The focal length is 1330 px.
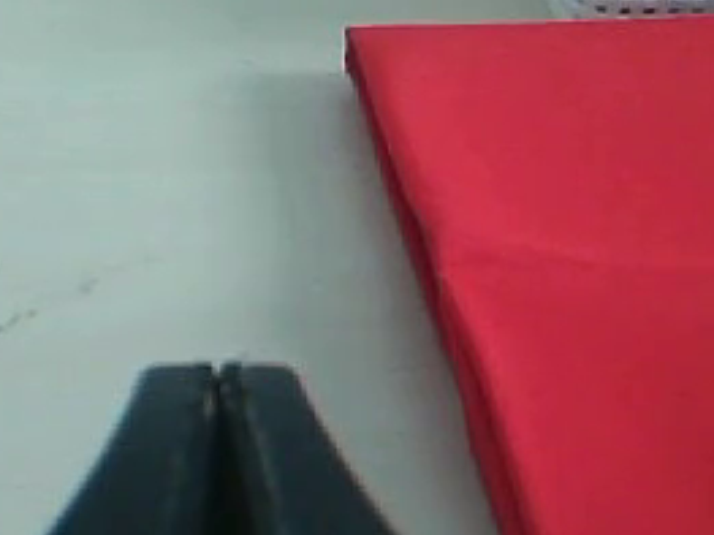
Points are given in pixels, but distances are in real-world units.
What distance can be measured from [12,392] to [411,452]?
107 millimetres

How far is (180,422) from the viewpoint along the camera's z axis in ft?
0.340

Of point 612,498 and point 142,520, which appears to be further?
point 612,498

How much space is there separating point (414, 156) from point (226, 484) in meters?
0.312

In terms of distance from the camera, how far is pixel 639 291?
0.378 meters

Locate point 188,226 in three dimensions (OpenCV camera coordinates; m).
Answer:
(-0.052, -0.012, 0.413)

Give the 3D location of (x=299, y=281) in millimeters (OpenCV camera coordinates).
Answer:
(-17, 4, 399)

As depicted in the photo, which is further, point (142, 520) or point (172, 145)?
point (172, 145)

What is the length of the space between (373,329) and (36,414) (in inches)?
3.84

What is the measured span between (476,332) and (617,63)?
142 mm

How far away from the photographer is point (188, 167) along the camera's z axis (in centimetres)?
43.5

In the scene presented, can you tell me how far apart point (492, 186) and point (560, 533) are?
0.118m

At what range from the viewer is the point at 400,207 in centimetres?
40.9

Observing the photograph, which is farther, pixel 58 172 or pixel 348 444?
pixel 58 172

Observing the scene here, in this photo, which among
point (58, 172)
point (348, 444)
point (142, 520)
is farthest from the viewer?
point (58, 172)

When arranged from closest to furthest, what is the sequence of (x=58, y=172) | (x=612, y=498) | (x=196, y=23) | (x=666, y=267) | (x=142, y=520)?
(x=142, y=520)
(x=612, y=498)
(x=666, y=267)
(x=58, y=172)
(x=196, y=23)

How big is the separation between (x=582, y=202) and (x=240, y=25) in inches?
6.52

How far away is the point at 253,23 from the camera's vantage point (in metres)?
0.505

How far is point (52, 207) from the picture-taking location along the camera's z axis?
0.414 metres

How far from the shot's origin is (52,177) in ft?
1.397

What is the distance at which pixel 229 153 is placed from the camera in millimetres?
443

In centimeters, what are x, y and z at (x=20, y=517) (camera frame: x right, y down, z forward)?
(-8.2, 6.1, 32.9)

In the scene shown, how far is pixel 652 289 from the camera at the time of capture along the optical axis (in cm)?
37.9
